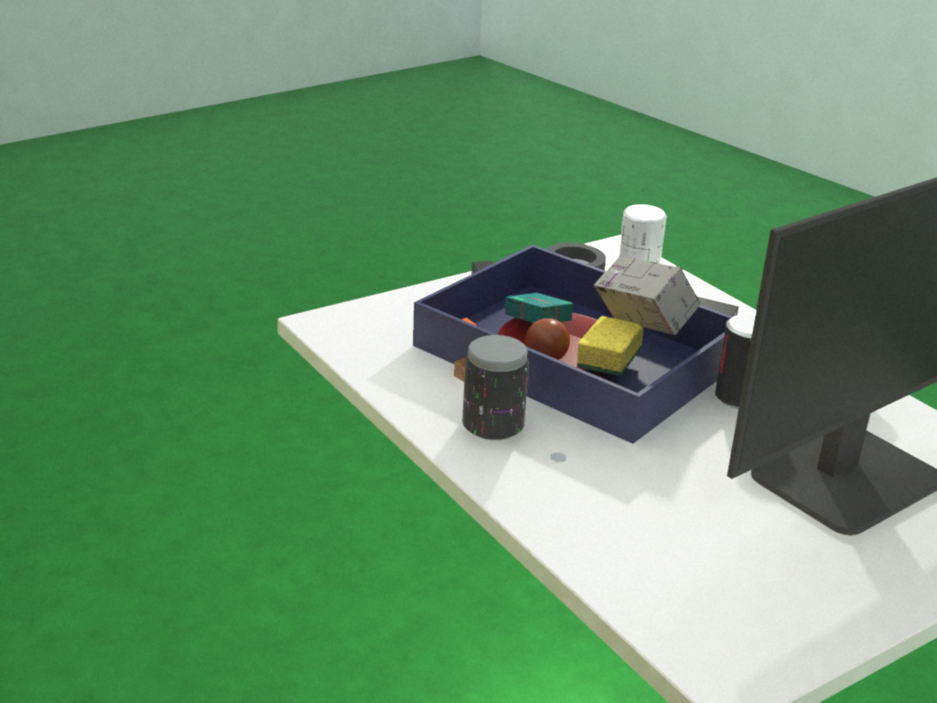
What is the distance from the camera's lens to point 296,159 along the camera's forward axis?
15.884 feet

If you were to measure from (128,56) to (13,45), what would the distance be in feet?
1.60

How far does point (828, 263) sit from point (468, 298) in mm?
708

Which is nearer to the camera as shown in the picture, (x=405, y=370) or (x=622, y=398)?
(x=622, y=398)

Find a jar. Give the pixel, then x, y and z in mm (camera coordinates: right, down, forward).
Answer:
[495,387], at (35, 48, 1590)

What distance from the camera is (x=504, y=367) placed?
1580mm

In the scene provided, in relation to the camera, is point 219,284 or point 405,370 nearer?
point 405,370

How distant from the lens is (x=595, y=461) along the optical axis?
1601 millimetres

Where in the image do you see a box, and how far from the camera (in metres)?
(648, 294), 1.727 metres

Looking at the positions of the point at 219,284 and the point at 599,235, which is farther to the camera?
the point at 599,235

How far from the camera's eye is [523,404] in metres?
1.63

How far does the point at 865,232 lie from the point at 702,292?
71.4 centimetres

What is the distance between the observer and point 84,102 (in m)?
5.01

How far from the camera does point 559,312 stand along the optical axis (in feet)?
6.09

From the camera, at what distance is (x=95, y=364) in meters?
3.35

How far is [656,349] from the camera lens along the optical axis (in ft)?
6.16

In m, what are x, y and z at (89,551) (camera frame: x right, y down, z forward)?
(-0.831, 0.438, 2.648)

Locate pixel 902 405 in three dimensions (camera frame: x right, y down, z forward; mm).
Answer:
(633, 79, 1764)

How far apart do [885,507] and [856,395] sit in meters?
0.15
